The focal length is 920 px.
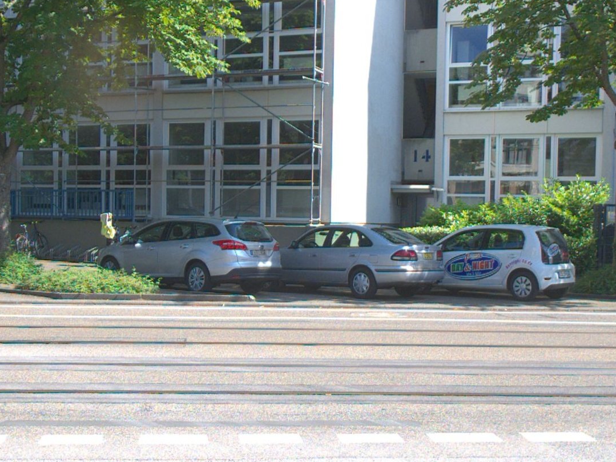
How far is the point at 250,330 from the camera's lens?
40.0 ft

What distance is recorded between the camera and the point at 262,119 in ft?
88.9

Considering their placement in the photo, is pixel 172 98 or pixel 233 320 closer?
pixel 233 320

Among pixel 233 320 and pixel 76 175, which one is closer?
pixel 233 320

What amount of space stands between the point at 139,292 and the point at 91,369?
25.4ft

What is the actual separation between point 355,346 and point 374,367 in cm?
149

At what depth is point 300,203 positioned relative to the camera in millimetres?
27039

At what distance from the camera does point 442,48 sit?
32.3 meters

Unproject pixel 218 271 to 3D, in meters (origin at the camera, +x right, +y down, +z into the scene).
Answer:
(-1.71, 0.74, 17.66)

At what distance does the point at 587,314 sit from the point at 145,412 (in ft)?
34.1

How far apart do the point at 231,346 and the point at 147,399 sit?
3144 millimetres

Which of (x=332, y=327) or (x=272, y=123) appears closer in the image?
(x=332, y=327)

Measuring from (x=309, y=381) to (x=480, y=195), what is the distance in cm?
2420

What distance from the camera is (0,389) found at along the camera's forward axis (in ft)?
26.0

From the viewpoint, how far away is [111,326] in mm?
12528

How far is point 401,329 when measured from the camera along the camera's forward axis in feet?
42.3

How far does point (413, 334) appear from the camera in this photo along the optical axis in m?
12.2

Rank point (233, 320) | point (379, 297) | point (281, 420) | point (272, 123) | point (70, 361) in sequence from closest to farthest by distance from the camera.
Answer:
1. point (281, 420)
2. point (70, 361)
3. point (233, 320)
4. point (379, 297)
5. point (272, 123)

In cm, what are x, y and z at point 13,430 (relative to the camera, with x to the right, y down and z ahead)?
(-218, 141, 670)

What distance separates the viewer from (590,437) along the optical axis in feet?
22.4

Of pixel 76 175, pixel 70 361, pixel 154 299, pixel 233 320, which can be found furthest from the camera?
pixel 76 175

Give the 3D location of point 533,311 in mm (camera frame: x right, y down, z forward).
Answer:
(3902, 1333, 16202)

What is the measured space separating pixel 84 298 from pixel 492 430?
1075 cm
